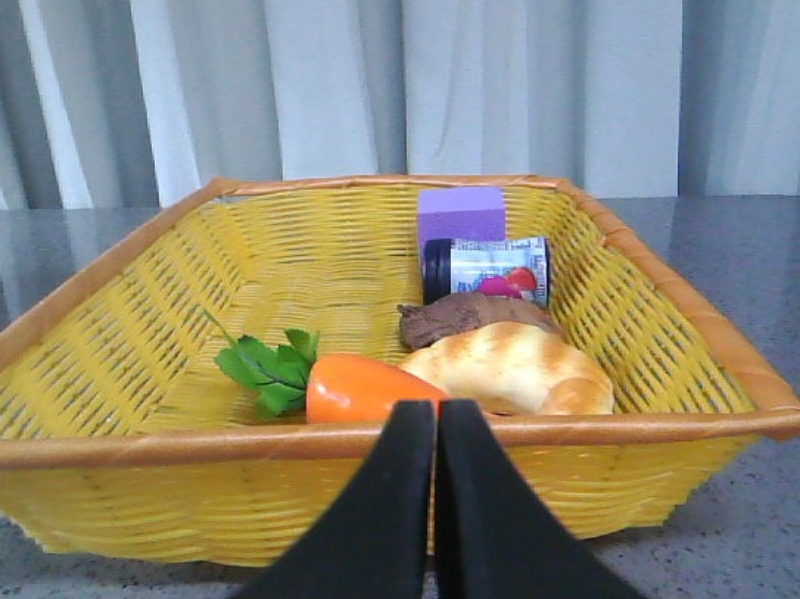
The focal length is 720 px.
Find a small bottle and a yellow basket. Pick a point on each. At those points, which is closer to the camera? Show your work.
Small bottle: at (513, 267), depth: about 43.7 cm
Yellow basket: at (112, 443), depth: about 19.8 cm
Depths: 19.8 < 43.7
Closer to the camera: yellow basket
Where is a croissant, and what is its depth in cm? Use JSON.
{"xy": [516, 367], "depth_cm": 32.2}
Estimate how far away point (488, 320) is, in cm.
39.6
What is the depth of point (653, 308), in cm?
33.5
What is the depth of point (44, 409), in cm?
27.4
